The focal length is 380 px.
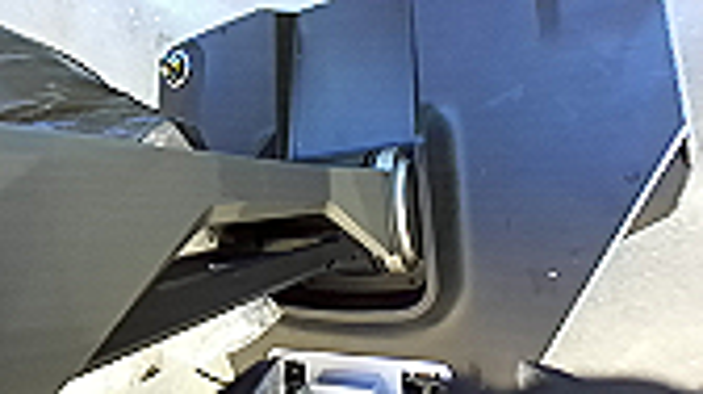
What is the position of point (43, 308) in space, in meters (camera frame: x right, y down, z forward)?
(-0.091, 0.033, 0.112)

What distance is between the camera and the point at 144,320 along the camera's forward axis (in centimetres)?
15.1

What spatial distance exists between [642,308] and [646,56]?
431 millimetres

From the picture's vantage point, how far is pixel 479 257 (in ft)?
1.178

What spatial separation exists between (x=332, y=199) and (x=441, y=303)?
7.00 inches

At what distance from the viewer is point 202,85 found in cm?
55.9

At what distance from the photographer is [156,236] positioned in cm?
14.6

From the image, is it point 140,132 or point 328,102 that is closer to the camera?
point 140,132

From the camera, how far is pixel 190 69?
568 mm

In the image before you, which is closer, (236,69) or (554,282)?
(554,282)

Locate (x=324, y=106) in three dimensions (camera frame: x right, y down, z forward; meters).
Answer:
(-0.035, -0.121, 0.509)

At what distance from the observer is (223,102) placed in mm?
544

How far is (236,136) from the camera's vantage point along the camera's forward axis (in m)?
0.528

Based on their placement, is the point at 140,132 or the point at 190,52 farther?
the point at 190,52

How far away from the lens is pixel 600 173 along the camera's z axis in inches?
13.12

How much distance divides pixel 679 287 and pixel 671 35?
0.442m

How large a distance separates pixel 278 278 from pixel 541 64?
0.322 m
